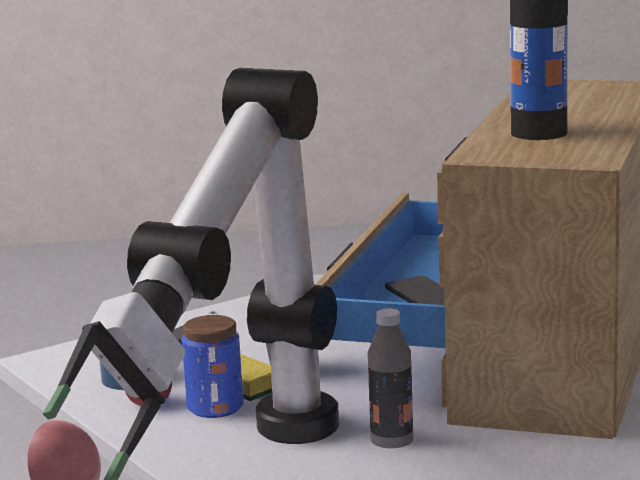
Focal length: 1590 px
Euclidean distance the jar at (212, 366) to the bottle at (390, 383) ... 26 cm
sensor-to-surface at (475, 367) distance ... 210 cm
depth of the surface at (283, 318) ... 206 cm
the jar at (212, 366) camera range ... 216 cm
range to the bottle at (390, 383) ... 205 cm
the surface at (508, 425) observed depth ... 211 cm
viewer distance to the surface at (553, 290) ... 203 cm
distance between the surface at (508, 425) and the surface at (594, 446) ... 12 cm
